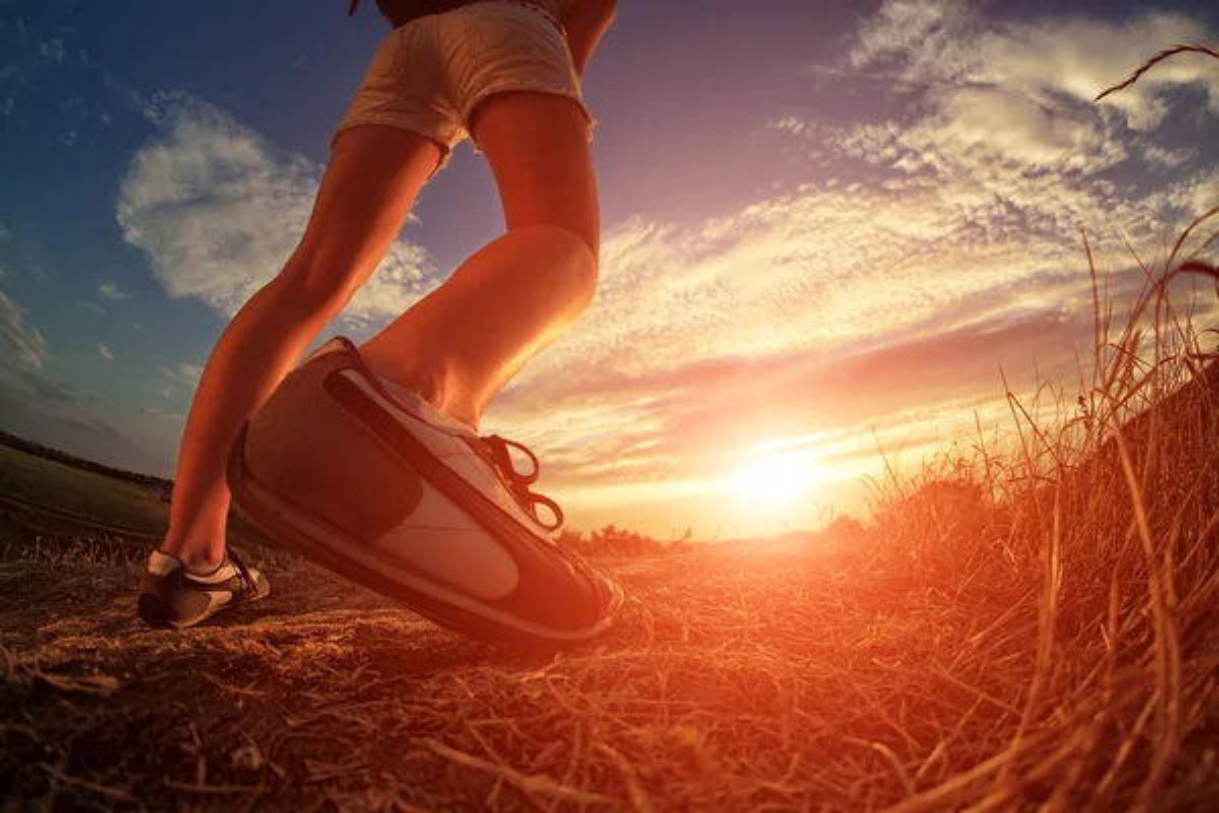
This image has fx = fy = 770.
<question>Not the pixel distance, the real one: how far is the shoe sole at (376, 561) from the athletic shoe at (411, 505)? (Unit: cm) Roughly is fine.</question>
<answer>My estimate is 4 cm.</answer>
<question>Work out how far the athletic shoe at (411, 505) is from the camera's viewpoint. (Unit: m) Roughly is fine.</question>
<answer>I'd estimate 0.48 m.</answer>
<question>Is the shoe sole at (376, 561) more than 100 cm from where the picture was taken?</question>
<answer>No</answer>
